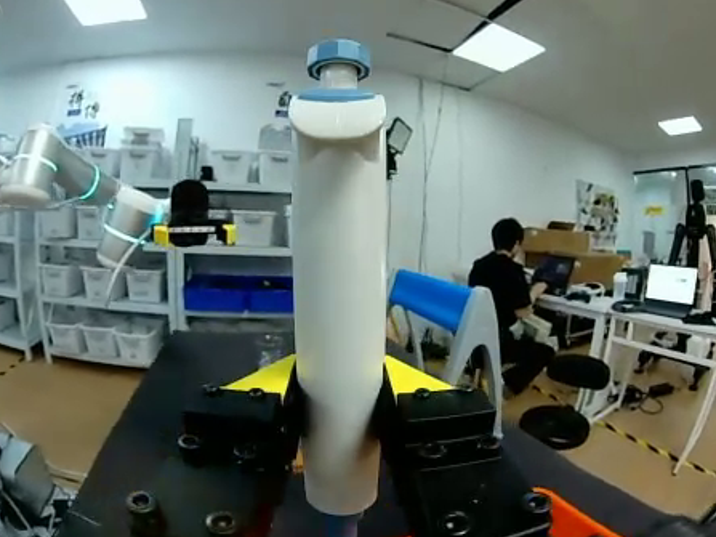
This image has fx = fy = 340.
Input: How far is the white pipette near (338, 327) away from pixel (226, 213)? Measure in centimeters. Answer in JSON.
Output: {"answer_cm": 219}
Input: Camera distance of the white pipette near (338, 327)? Measure in centimeters. Answer in JSON.
Output: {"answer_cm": 8}
Input: Give the 3D distance separating pixel (125, 246) and pixel (513, 132). Measure in centimeters. Answer in JSON.
Output: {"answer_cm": 383}
Input: How far into the scene is pixel (513, 132), counting from the camera? Measure in centimeters. Answer in JSON.
Output: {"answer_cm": 331}
